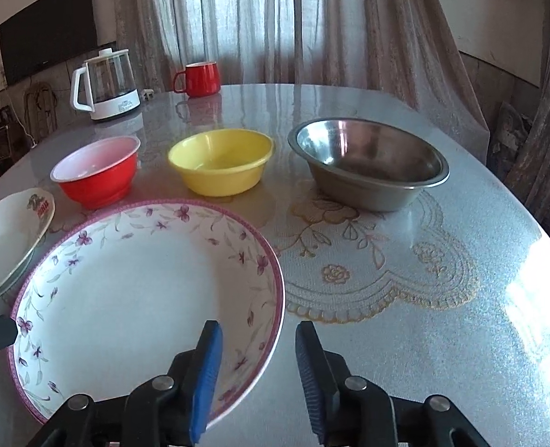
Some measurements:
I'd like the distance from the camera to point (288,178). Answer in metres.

0.317

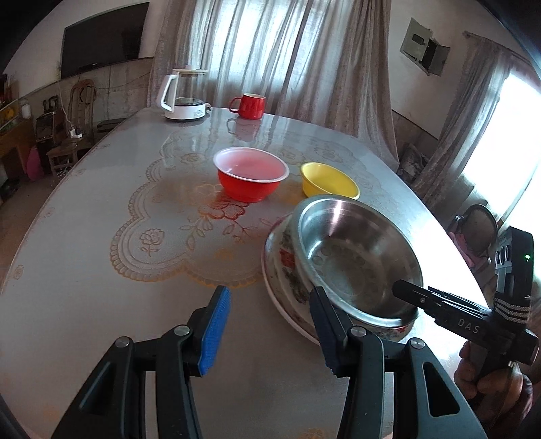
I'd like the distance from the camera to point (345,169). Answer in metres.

0.496

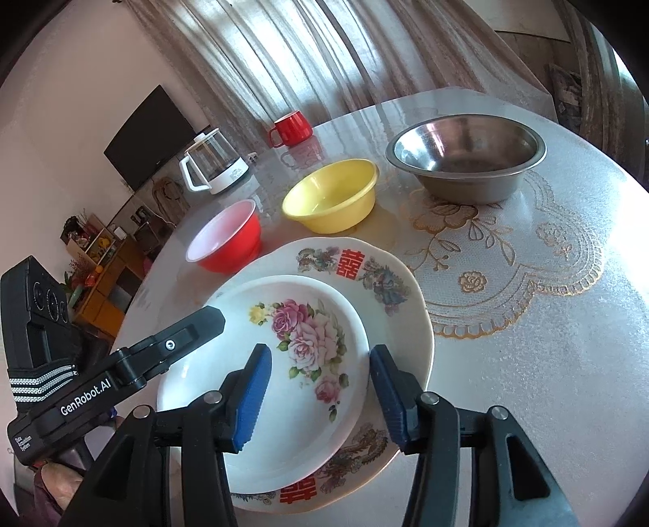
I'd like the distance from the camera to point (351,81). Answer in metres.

1.224

